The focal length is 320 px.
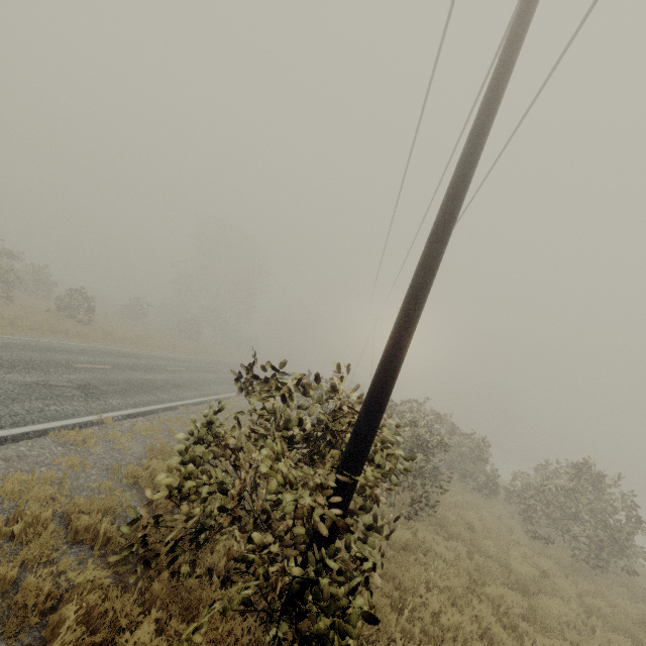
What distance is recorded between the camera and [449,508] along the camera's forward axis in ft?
38.3

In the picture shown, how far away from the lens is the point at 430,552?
8.51 m

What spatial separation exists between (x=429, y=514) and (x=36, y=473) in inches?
401

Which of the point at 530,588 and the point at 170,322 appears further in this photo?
the point at 170,322

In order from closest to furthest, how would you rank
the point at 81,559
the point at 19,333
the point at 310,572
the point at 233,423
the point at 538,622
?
1. the point at 310,572
2. the point at 81,559
3. the point at 538,622
4. the point at 233,423
5. the point at 19,333

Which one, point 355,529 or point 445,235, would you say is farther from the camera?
point 445,235

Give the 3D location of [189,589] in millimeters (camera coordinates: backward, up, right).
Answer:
(-4055, -3351, -1679)

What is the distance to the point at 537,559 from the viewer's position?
9883 millimetres

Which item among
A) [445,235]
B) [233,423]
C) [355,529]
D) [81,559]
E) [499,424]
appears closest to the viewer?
[355,529]

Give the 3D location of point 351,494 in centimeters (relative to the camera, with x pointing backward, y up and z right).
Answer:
(-358, -189, 32)

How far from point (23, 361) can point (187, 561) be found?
9238 millimetres

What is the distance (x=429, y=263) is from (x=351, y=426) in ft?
7.07

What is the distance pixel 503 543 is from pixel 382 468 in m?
8.90

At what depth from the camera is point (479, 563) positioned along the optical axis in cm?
848

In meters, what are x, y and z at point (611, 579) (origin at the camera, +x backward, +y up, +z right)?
(-10.52, -8.37, 9.39)

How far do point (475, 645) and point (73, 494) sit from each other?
23.2ft

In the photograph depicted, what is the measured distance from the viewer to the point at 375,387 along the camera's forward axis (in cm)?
370

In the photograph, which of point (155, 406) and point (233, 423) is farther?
point (233, 423)

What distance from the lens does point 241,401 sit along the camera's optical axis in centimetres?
1762

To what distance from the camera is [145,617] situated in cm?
410

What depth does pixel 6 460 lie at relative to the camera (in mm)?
5719

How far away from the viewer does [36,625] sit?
3445mm
